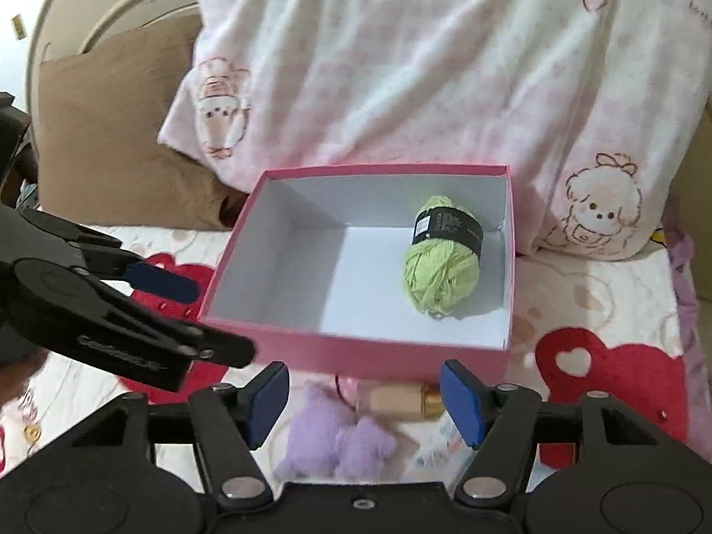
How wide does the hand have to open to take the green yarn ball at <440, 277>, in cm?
About 7.3 cm.
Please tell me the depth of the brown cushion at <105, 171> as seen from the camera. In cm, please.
Roughly 60.4 cm.
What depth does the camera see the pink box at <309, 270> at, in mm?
Roughly 506 mm from the viewpoint.
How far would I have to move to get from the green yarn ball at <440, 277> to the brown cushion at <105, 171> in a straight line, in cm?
Roughly 60.3 cm.
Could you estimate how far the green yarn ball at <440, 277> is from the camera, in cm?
It's 38.4 cm away.
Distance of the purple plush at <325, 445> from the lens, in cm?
34.5 cm.
